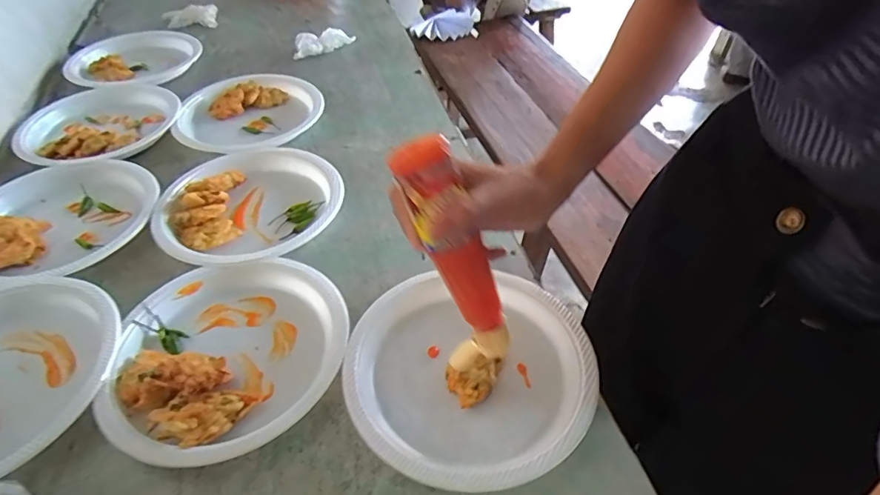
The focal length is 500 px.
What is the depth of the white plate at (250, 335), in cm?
44.4
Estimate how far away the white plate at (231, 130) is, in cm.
75.3
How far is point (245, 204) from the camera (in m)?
0.588
